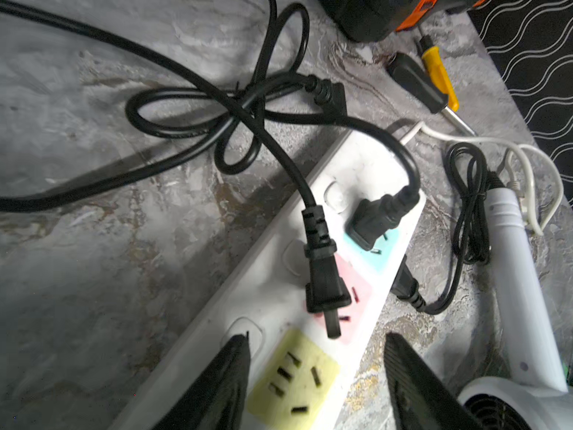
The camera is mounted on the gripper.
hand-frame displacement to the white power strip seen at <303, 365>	left: 0.7 centimeters, down: 2.3 centimeters and forward: 0.8 centimeters
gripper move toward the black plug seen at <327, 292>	right: 0.4 centimeters, up: 1.1 centimeters and forward: 1.6 centimeters
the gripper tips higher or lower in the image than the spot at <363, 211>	lower
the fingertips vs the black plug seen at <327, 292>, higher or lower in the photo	lower
